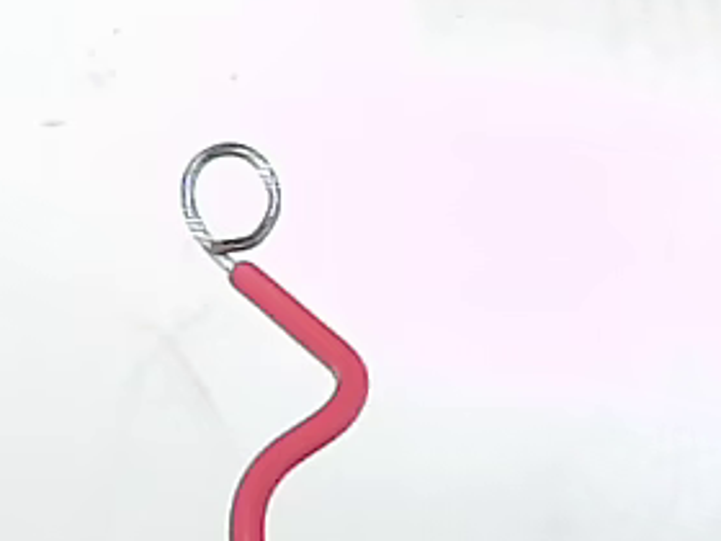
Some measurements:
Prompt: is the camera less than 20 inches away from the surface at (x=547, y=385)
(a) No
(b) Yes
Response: b

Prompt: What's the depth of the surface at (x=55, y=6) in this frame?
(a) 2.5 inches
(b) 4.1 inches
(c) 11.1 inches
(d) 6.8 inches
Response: c

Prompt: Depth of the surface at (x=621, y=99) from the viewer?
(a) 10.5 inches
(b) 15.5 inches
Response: a

